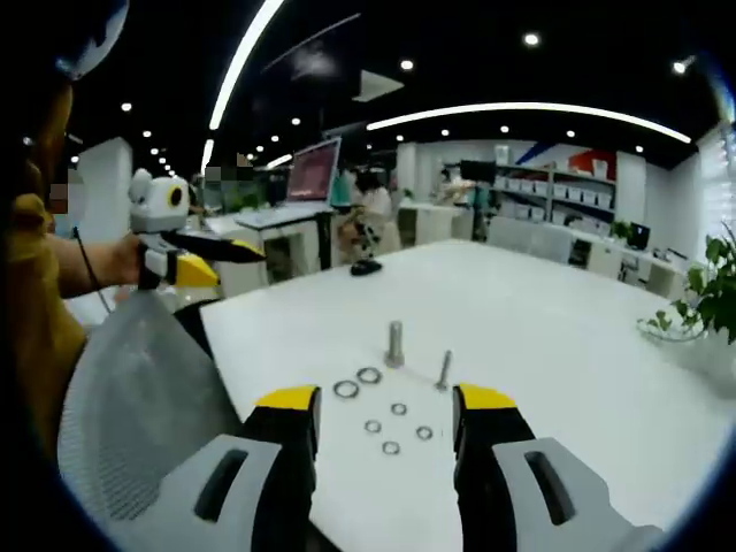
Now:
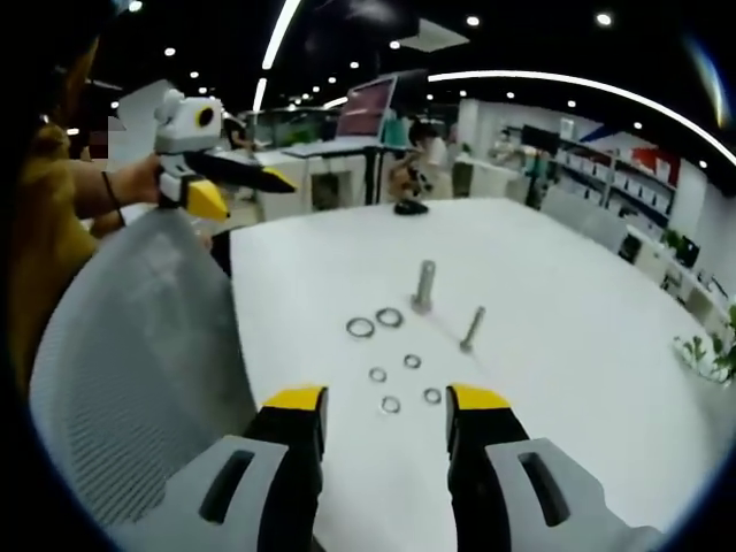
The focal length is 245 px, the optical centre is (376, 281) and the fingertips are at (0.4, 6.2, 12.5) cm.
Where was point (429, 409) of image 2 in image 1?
[424, 444]
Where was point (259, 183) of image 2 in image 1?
[232, 257]
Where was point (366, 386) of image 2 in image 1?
[363, 438]
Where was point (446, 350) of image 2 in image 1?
[425, 393]
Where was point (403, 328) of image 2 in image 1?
[382, 382]
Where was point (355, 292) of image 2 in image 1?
[333, 356]
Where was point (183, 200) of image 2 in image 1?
[171, 274]
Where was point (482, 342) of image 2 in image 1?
[456, 380]
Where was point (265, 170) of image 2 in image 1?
[235, 244]
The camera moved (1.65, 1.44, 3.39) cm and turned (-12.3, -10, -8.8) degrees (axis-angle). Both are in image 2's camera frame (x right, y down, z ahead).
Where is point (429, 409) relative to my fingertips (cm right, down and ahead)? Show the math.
Same point in image 1: (424, 444)
Lens distortion: too large to triangulate
Depth by eye ~ 19.7 cm
Right of the camera ~ 4.8 cm
Down from the camera ~ 11.7 cm
From the fingertips = (right, down, depth) - fingertips = (4.8, 11.7, 19.7) - (0.4, 6.2, 12.5) = (4.4, 5.5, 7.2) cm
Between the fingers? no
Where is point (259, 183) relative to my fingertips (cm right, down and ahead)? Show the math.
Same point in image 1: (232, 257)
Lens distortion: noticeable, but triangulation still works here
With the camera's turn undone = (232, 257) rotated by (12.3, 10, 8.8) degrees = (288, 188)
Disparity in x = 288 - 259 = 29 px
Pixels from centre = 288 - 376 = -88 px
Depth = (focal length * move right - pixels from centre * move ahead) / disparity = (245 * 1.65 - (-88) * 3.39) / 29 = (404.25 - (-298.32)) / 29 = 702.57 / 29 = 24.2 cm
Right of the camera ~ -13.5 cm
Down from the camera ~ -11.3 cm
From the fingertips = (right, down, depth) - fingertips = (-13.5, -11.3, 24.2) - (0.4, 6.2, 12.5) = (-13.9, -17.5, 11.7) cm
Between the fingers? no
